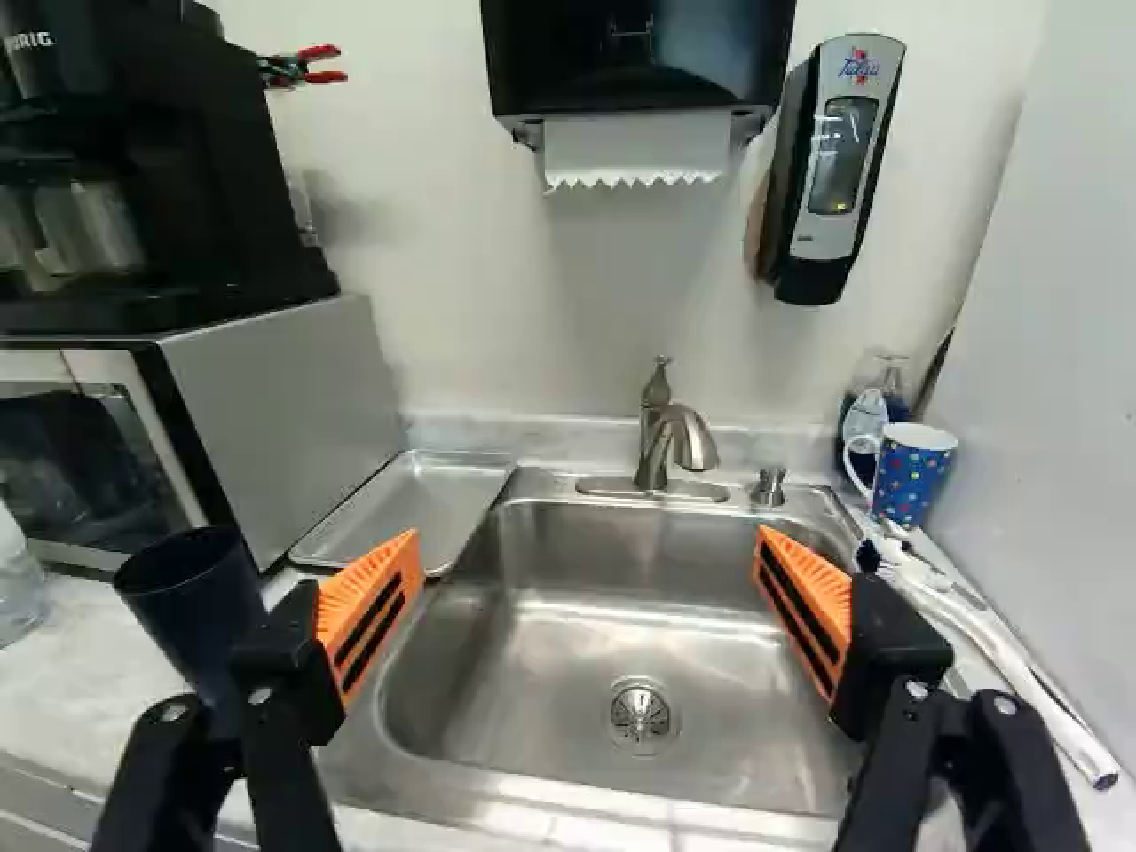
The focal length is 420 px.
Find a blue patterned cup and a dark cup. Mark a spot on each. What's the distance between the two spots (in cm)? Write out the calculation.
Blue patterned cup: at (916, 453), depth ≈ 52.1 cm
Dark cup: at (190, 586), depth ≈ 30.6 cm
Difference in the image plane ≈ 71.3 cm
Depth difference = 52.1 − 30.6 = 21.5 cm
Straight-line distance = √(difference in the image plane² + depth difference²) = √(71.3² + 21.5²) = 74.5 cm
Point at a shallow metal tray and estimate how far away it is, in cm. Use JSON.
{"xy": [439, 496], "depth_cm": 66.6}
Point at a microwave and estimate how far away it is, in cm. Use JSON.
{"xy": [245, 425], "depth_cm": 43.8}
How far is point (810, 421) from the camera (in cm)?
68.9
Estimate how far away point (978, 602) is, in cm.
45.3
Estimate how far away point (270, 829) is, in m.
0.077
